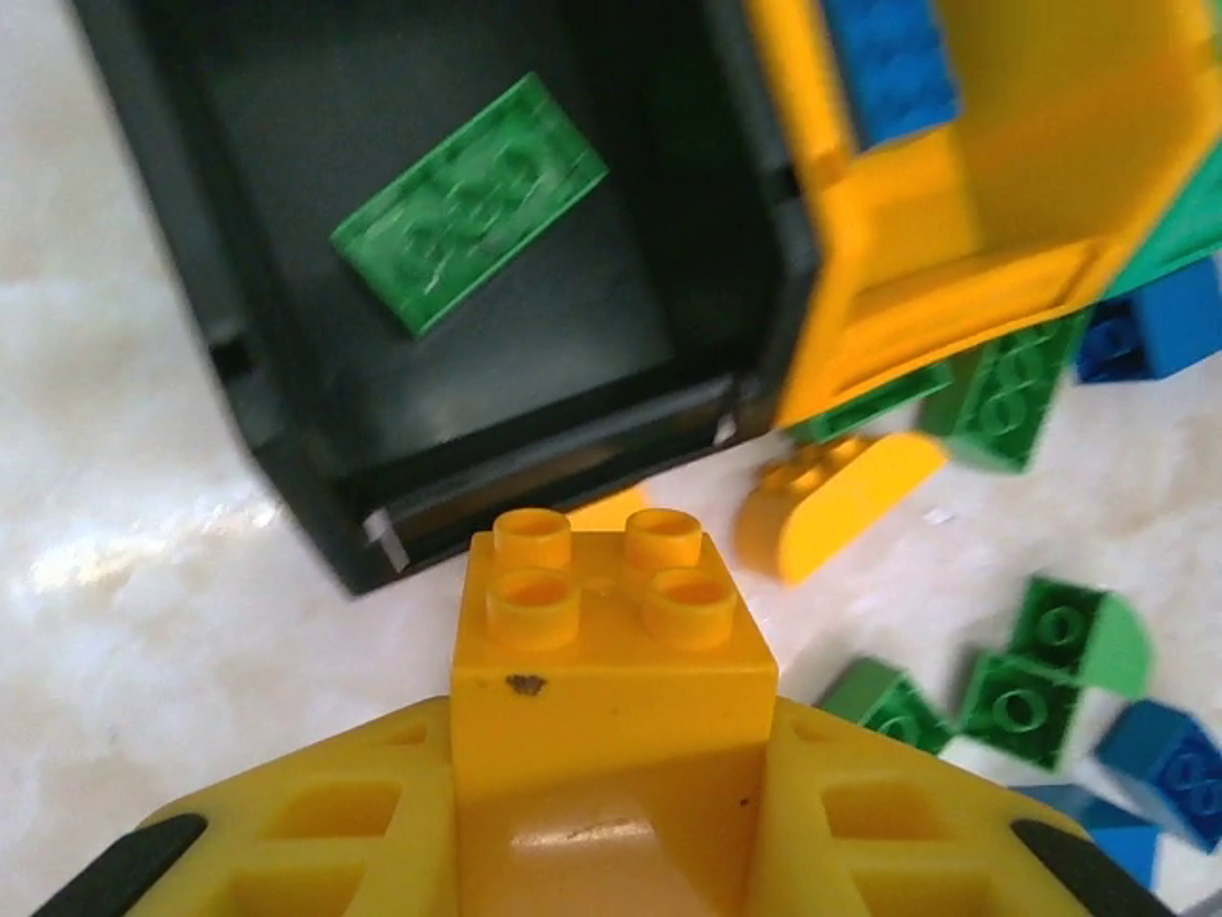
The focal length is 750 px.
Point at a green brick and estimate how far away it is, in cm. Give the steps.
Position in the image: (451, 220)
Opposite edges: (371, 287), (567, 123)
Size in the image = √((567 − 371)² + (287 − 123)²) = 256 px
True size ≈ 6.7 cm
Depth = focal length × true size ÷ size in the image = 750 × 6.7 ÷ 256 = 19.6 cm
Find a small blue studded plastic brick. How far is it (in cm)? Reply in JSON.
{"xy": [1156, 749], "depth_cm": 27.1}
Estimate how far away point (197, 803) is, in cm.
6.6
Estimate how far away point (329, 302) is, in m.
0.202
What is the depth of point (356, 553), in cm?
16.2
